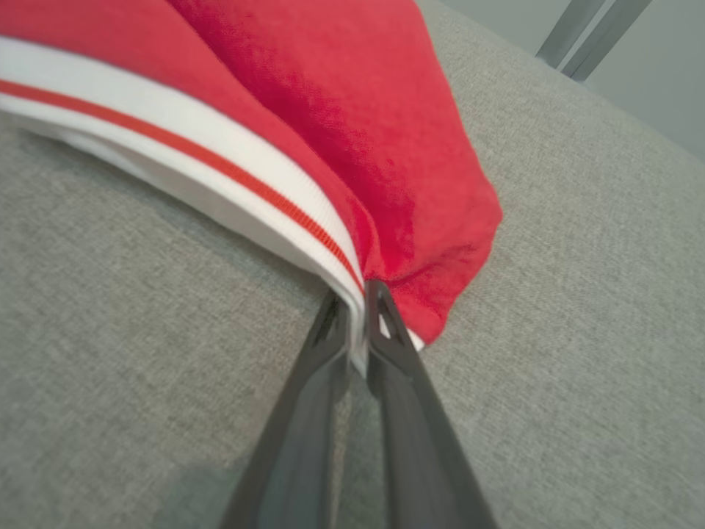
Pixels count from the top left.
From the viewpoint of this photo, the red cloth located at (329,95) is 97 mm away.
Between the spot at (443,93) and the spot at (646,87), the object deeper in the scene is the spot at (646,87).
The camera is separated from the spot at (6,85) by 90 mm.
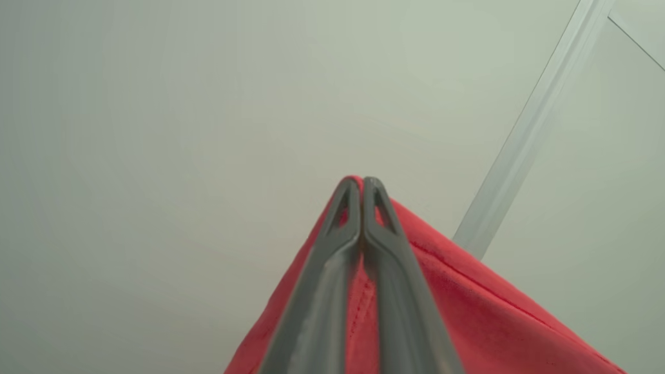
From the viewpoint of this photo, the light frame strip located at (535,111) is 491 mm away.
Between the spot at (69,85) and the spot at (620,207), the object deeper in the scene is the spot at (620,207).
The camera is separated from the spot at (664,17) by 521 mm.
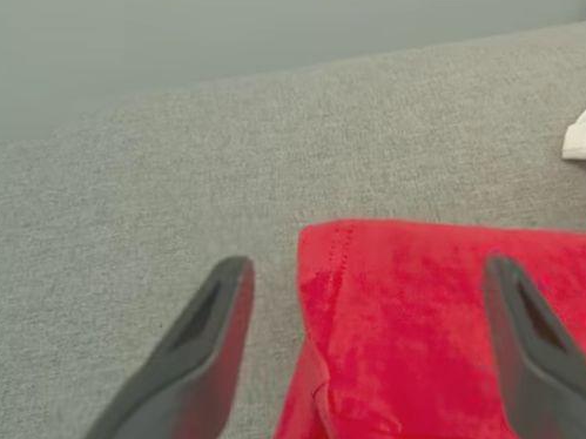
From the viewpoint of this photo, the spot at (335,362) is 172 mm away.
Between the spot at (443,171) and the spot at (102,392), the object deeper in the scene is the spot at (443,171).
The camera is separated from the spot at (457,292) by 169 mm.
